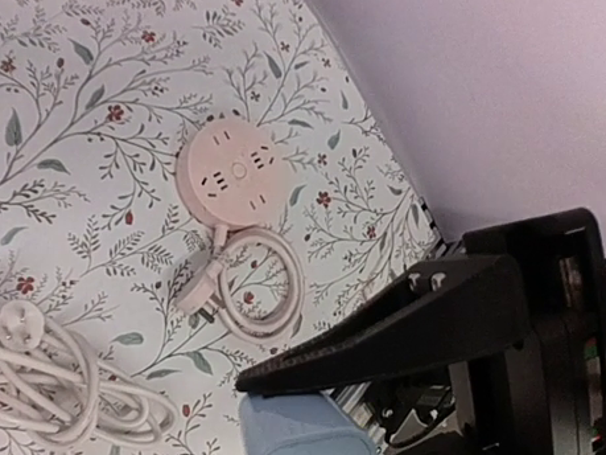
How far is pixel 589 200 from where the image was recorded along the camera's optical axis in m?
0.492

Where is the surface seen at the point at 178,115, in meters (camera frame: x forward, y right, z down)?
(0.400, -0.115, -0.104)

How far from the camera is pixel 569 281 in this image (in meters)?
0.105

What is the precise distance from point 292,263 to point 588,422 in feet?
1.166

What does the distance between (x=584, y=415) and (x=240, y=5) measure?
501 millimetres

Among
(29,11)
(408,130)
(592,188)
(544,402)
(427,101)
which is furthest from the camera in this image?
(408,130)

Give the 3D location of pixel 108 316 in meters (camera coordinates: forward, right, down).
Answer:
(0.331, -0.154, 0.070)

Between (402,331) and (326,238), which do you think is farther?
(326,238)

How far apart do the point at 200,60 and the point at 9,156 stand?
209 millimetres

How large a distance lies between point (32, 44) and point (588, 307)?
420 mm

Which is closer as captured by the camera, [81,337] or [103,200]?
[81,337]

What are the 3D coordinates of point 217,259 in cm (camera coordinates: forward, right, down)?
(37.2, -7.2, 2.7)

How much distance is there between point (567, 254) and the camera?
106mm

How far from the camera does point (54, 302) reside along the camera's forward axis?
0.306m

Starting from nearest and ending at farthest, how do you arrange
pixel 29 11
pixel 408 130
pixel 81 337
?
pixel 81 337
pixel 29 11
pixel 408 130

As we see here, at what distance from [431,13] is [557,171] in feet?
0.823

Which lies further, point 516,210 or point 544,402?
point 516,210

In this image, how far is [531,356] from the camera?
10.2cm

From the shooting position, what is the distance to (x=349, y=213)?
51.0 cm

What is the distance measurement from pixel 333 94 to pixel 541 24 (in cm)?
26.1

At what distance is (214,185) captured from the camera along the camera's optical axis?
1.242 ft

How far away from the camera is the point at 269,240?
16.53 inches

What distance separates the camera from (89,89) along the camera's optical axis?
35.0 cm
